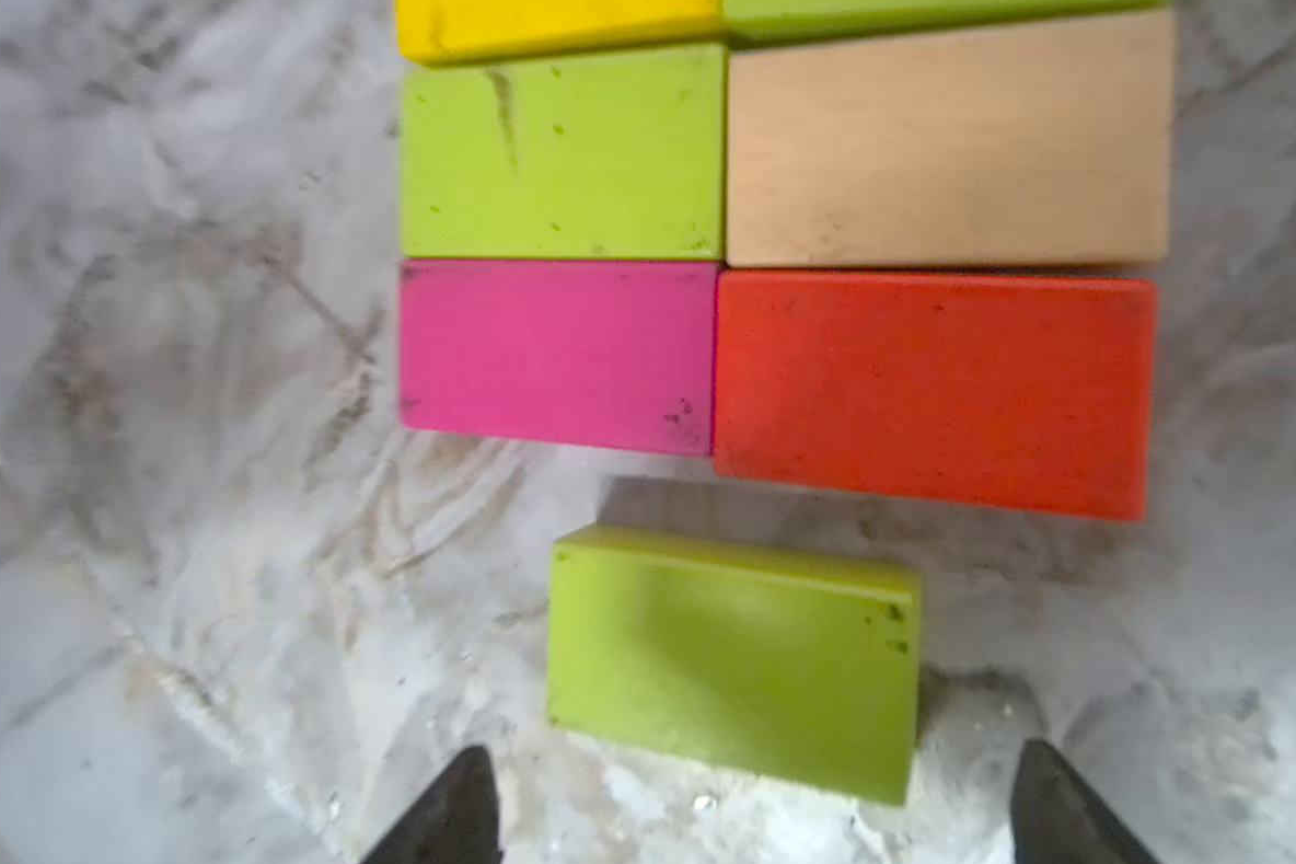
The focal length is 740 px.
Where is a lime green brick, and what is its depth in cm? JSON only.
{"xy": [739, 656], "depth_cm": 11.3}
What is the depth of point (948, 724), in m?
0.118
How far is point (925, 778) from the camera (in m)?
0.120
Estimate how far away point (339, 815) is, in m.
0.159
